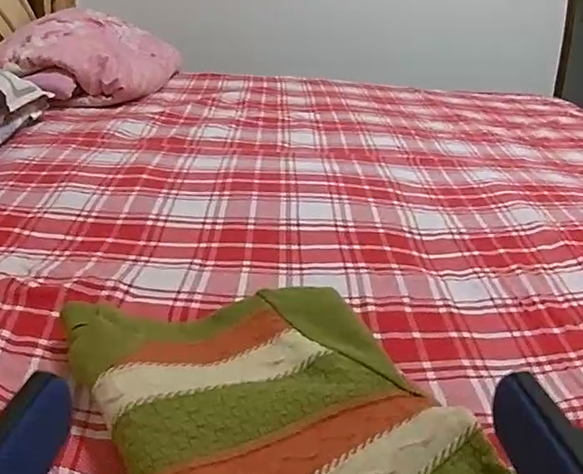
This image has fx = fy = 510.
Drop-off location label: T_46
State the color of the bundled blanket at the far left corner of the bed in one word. Pink
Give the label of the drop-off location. The drop-off location is labeled T_46.
200 cm: is the red-and-white plaid sheet near (377, 196) farther than that from the camera? Answer yes or no. no
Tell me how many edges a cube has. Twelve edges
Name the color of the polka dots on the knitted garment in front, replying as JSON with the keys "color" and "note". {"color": null, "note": "The knitted garment has stripes, not polka dots."}
depth from camera for the bundled pink blanket near (90, 63)
Report lengths in centimeters. Just the number. 106.8
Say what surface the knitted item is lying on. A bed with a plaid sheet
